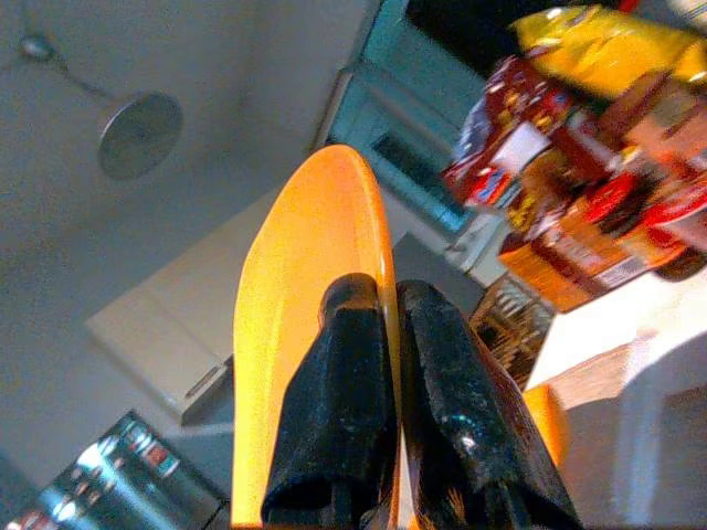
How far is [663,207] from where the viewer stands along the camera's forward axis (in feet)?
1.147

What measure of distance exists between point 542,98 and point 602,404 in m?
0.312

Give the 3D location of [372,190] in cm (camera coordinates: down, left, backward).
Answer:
(-1.6, -0.5, -10.7)

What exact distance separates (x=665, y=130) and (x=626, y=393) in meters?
0.212

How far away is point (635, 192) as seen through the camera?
0.433 meters

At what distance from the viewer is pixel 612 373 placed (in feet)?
1.347

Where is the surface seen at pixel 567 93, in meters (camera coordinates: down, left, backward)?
(-0.173, -0.228, -0.468)

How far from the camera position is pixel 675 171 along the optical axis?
0.347m

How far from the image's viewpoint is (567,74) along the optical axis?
0.455 meters

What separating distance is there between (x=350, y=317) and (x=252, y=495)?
0.538ft

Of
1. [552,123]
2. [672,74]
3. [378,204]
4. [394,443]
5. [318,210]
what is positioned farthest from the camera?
[552,123]

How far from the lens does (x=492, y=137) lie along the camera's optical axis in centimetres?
53.7

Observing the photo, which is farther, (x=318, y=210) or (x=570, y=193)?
(x=570, y=193)

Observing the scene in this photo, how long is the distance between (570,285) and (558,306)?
4.8 cm

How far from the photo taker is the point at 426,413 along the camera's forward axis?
0.203 feet

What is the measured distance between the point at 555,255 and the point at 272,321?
444mm

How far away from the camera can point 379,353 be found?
0.069 meters

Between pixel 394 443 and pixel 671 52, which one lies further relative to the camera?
pixel 671 52

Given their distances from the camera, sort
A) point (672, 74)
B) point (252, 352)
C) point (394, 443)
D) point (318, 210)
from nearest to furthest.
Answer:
point (394, 443)
point (318, 210)
point (252, 352)
point (672, 74)

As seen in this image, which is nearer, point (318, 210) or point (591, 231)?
point (318, 210)

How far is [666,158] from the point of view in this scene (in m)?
0.341

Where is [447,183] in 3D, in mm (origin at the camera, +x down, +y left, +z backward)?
(-104, -136, -628)

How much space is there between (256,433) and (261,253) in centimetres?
9.1
